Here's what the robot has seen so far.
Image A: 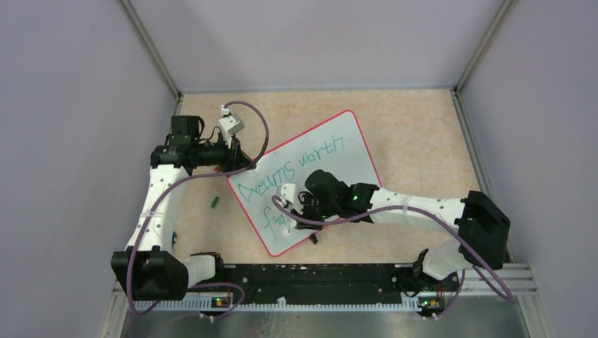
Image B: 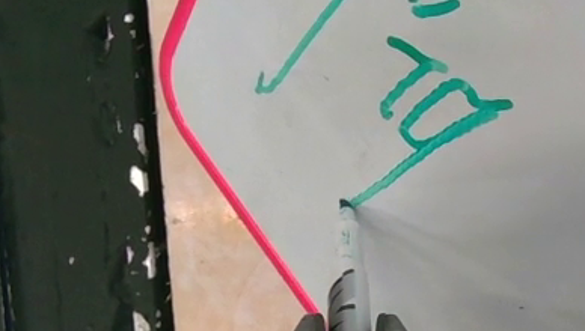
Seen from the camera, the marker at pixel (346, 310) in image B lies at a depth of 136 millimetres.
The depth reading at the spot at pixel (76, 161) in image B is 272 millimetres.
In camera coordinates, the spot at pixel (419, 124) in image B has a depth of 162 millimetres.
